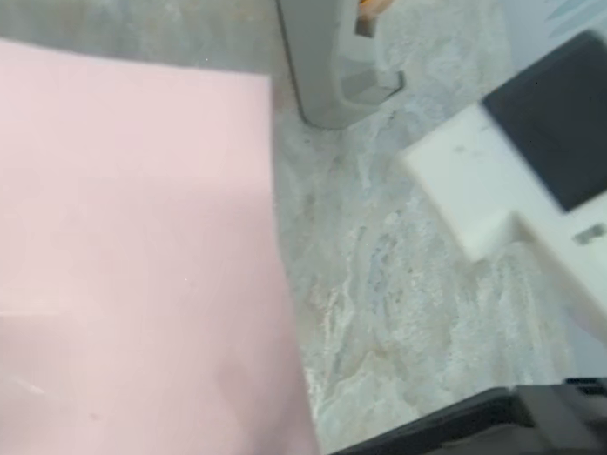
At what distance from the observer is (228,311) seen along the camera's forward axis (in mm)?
179

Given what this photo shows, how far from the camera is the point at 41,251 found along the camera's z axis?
13.9 cm

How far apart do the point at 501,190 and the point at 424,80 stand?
37.9 centimetres

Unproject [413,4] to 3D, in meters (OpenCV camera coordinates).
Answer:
(0.076, -0.164, 0.532)

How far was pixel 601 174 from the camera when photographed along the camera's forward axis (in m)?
0.160

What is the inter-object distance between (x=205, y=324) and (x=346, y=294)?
0.705 ft

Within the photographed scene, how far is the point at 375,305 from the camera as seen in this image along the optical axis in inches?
15.92

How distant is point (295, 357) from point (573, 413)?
2.76 inches

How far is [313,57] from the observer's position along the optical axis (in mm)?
372

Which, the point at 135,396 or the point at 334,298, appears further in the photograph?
the point at 334,298

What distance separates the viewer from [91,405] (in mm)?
141

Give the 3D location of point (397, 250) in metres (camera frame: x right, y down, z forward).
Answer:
(0.056, 0.016, 0.439)

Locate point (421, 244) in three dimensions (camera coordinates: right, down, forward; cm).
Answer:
(7.6, 1.3, 46.8)

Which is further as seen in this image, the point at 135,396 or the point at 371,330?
the point at 371,330

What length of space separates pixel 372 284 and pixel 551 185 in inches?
9.87

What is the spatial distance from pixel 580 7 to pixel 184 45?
522mm

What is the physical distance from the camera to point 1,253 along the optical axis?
131 mm

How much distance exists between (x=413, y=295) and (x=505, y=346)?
0.140 metres

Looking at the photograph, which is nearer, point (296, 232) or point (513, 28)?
point (296, 232)

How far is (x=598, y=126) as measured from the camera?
0.528ft

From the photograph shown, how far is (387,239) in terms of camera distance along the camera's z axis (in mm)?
432

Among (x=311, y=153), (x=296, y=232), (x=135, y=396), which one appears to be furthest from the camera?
(x=311, y=153)

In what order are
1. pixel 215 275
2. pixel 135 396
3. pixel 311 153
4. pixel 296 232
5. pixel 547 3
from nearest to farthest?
1. pixel 135 396
2. pixel 215 275
3. pixel 296 232
4. pixel 311 153
5. pixel 547 3
